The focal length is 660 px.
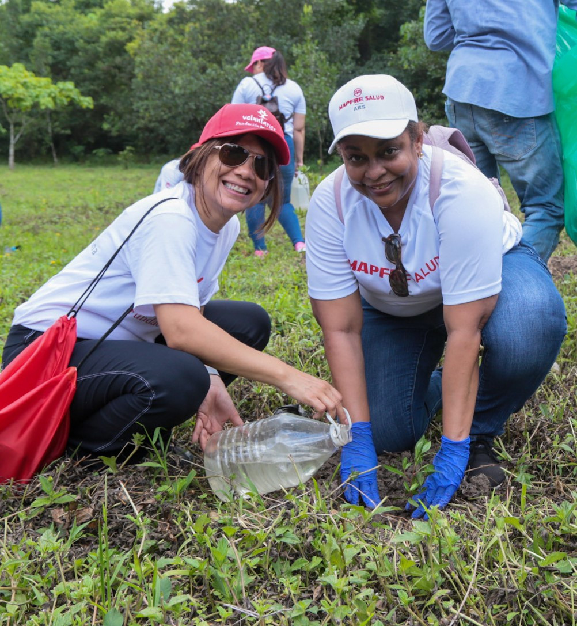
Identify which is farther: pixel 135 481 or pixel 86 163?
pixel 86 163

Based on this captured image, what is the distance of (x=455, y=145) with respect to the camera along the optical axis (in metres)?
2.35

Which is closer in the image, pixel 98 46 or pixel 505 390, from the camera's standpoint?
pixel 505 390

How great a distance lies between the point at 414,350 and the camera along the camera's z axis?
2607 millimetres

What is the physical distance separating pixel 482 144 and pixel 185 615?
2586mm

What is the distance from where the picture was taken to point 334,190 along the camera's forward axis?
7.53 feet

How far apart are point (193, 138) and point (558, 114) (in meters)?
20.3

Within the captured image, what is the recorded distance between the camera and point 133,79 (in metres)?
22.4

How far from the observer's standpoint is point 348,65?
18109 millimetres

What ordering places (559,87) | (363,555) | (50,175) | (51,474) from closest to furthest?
(363,555) → (51,474) → (559,87) → (50,175)

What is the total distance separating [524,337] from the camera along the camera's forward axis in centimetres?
220

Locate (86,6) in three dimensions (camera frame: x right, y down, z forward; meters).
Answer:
(-10.61, -16.11, 34.44)

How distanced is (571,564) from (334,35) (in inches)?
726

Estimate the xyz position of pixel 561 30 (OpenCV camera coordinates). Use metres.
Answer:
(1.26, -1.30, 3.01)

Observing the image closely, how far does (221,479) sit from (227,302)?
911 millimetres

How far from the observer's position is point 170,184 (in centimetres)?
342

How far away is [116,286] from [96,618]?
43.8 inches

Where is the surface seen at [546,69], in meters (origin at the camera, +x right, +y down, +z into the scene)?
(1.18, -1.11, 2.98)

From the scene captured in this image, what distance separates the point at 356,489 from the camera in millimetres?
2029

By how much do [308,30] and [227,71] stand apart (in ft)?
8.13

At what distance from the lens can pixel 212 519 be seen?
196cm

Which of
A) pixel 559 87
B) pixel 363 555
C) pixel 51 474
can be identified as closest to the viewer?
pixel 363 555

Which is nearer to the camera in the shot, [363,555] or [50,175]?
[363,555]
